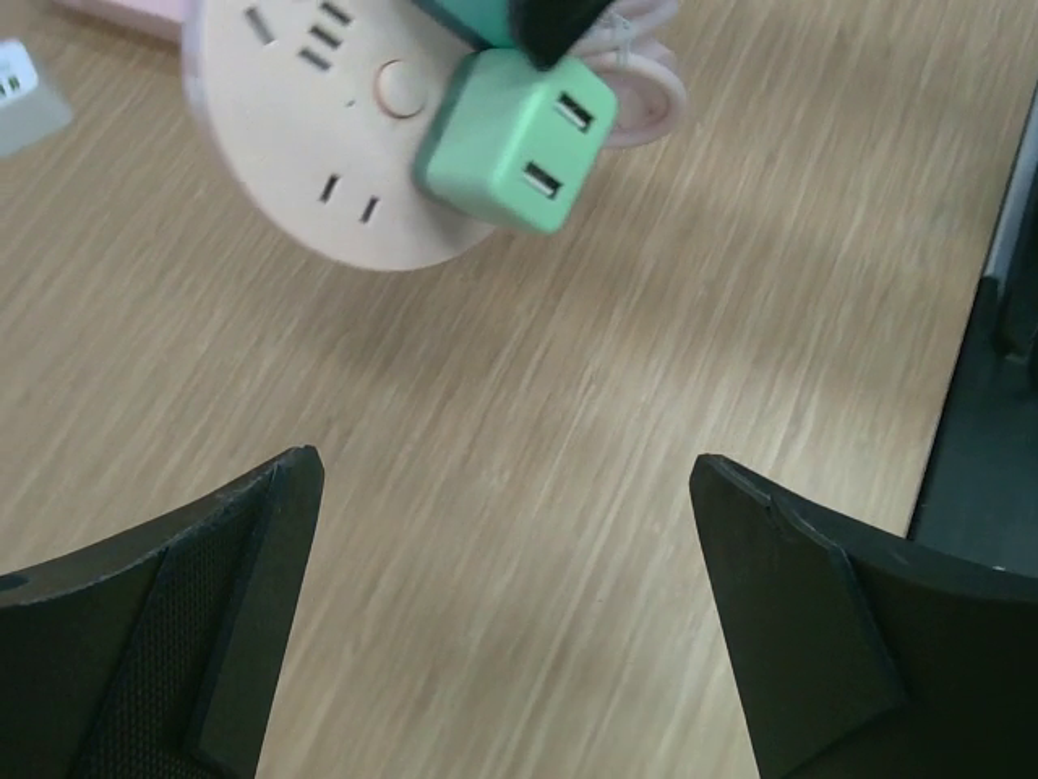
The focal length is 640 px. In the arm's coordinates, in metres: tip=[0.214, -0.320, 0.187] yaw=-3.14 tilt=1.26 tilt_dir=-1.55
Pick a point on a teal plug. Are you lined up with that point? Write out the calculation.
Teal plug: pixel (516, 137)
Where the gripper would land if it went straight down: (536, 560)
Error right in the image ~ 0.005 m (measured parallel to the ground, though from here the point appears left of the landing spot)
Error up in the image ~ 0.068 m
Image right, in the arm's axes = (cos(yaw), sin(yaw)) = (cos(-3.14), sin(-3.14)) = (-1.000, -0.002)
Image up, in the arm's axes = (-sin(yaw), cos(yaw)) = (0.002, -1.000)
Move = error right * image right + error up * image up = 0.005 * (-1.000, -0.002) + 0.068 * (0.002, -1.000) = (-0.005, -0.068) m
New position = tip + move = (0.214, -0.320) + (-0.005, -0.068) = (0.209, -0.388) m
Length of the move = sqrt((-0.005)**2 + (-0.068)**2) = 0.068 m
Lined up (within 0.02 m)? 0.068 >= 0.02, so no
